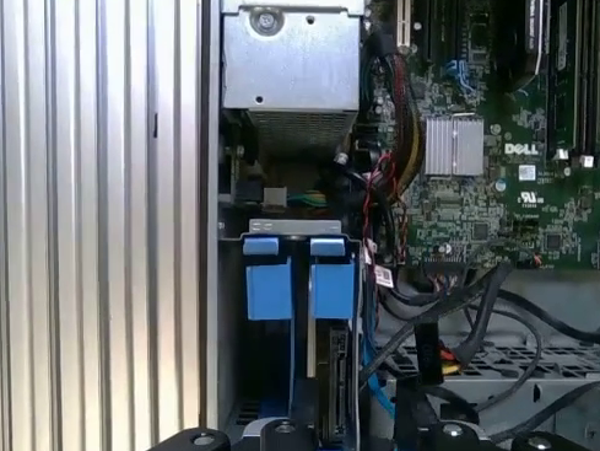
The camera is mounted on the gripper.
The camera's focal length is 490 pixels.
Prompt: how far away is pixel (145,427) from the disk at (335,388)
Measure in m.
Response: They're about 0.216 m apart.

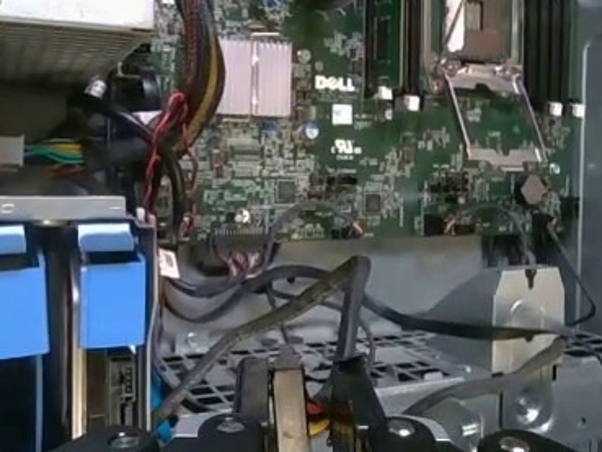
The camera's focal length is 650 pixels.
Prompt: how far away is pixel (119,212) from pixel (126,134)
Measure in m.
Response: They're about 0.089 m apart.

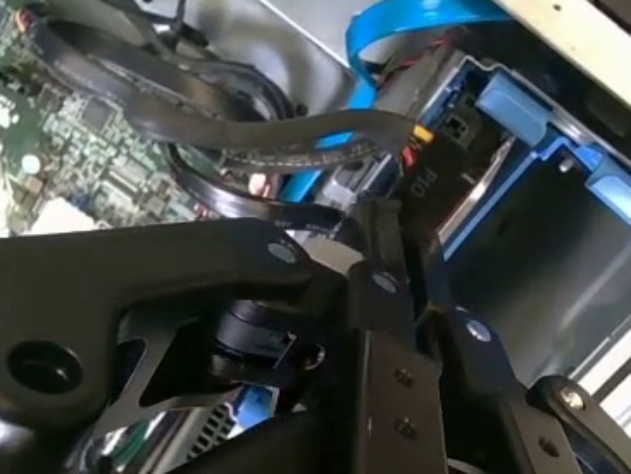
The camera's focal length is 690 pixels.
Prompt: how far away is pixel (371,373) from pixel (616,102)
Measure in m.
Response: They're about 0.092 m apart.

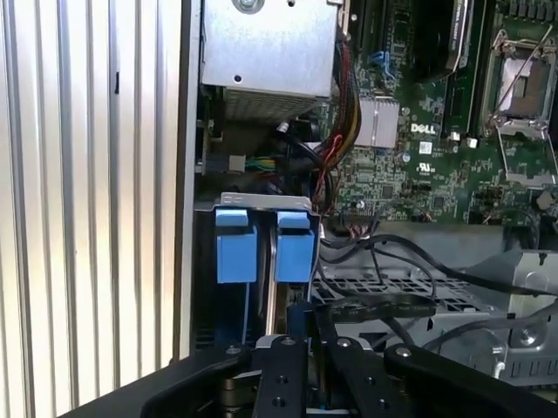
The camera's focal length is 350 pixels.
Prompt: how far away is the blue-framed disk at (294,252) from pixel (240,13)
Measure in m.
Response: They're about 0.119 m apart.

